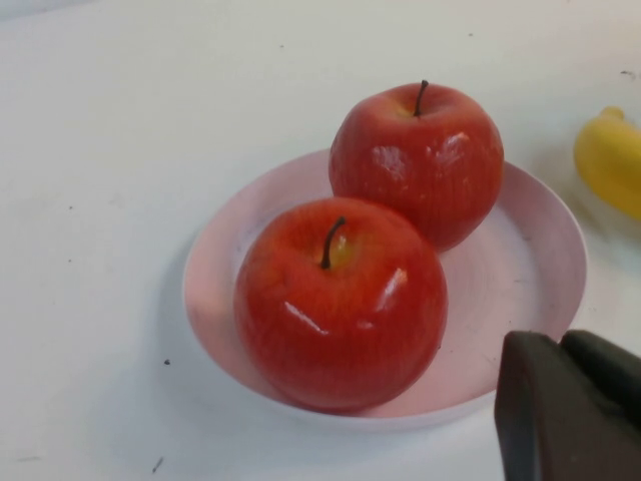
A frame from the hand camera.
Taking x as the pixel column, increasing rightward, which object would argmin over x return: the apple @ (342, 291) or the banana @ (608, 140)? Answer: the apple
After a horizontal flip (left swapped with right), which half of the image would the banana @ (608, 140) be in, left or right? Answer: left
